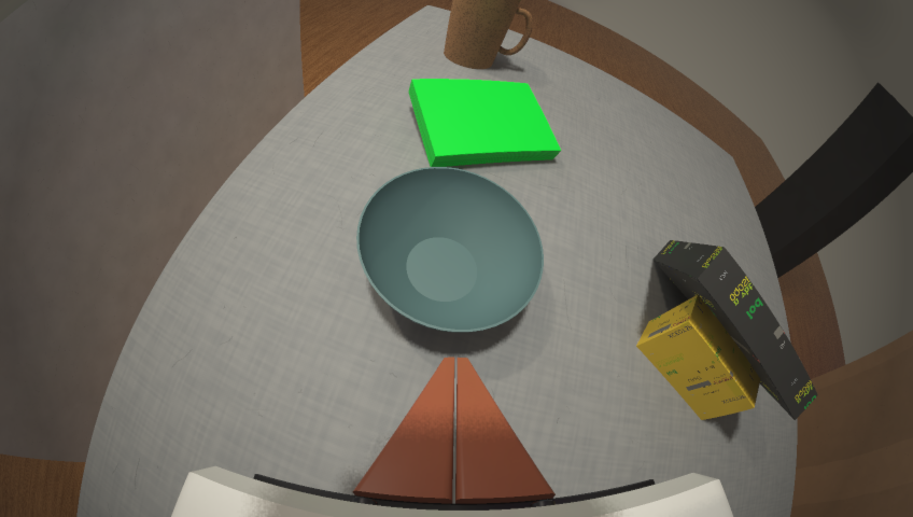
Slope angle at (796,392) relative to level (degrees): 48
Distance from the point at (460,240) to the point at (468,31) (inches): 12.3
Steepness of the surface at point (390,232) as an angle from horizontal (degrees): 47
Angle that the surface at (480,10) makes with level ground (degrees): 88
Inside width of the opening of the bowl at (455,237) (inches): 4.9
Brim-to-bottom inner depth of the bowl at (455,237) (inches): 1.8
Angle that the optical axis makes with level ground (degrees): 58
